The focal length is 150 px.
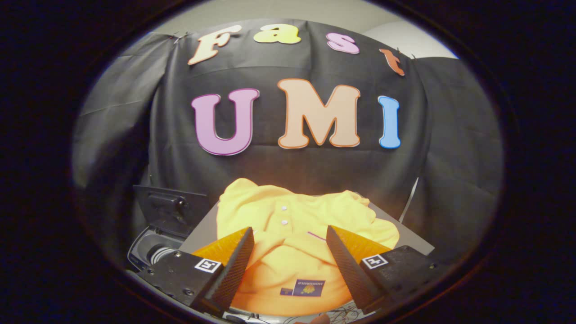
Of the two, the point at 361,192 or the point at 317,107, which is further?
the point at 361,192

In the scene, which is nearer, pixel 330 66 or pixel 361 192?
pixel 330 66

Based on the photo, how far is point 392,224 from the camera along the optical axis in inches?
6.49

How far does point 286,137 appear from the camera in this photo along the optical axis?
0.532 m

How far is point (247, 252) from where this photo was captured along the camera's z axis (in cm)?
10.8

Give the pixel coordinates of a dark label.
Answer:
[309,288]

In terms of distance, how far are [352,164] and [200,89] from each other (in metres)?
0.758

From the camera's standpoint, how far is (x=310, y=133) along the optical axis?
0.535 m

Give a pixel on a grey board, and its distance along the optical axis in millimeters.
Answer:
[200, 234], 181 millimeters

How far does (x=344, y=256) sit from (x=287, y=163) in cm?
49.9

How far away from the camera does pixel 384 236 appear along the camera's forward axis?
0.148 m

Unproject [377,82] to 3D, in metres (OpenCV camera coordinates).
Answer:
(0.407, -0.466, 0.491)

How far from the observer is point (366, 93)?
50.6cm

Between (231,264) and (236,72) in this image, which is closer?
(231,264)

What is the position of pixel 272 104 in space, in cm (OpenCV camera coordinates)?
(-6.9, -26.9, 49.4)

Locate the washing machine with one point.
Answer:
(150, 252)

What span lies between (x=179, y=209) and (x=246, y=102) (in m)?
0.482

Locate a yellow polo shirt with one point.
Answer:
(288, 234)

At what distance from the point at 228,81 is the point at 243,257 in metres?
0.635

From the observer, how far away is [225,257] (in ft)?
0.258

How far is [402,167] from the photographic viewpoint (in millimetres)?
620
